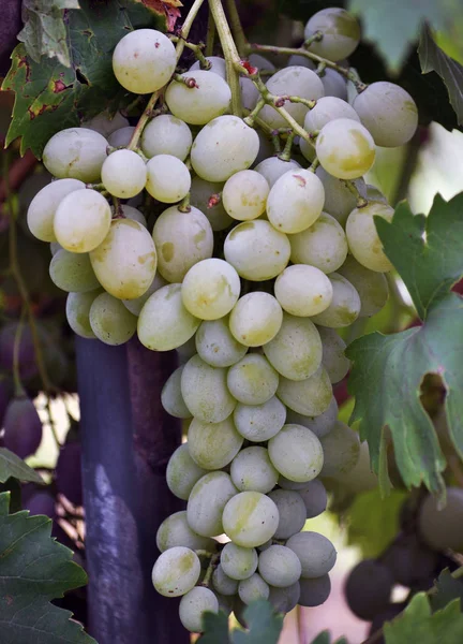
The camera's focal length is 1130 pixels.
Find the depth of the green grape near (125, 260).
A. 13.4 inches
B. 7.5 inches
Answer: A
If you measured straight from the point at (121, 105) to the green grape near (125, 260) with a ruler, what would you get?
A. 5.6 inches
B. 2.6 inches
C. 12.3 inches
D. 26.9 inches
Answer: B
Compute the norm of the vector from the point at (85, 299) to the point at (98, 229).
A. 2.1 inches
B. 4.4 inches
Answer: A
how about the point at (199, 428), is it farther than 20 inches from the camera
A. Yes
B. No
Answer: B
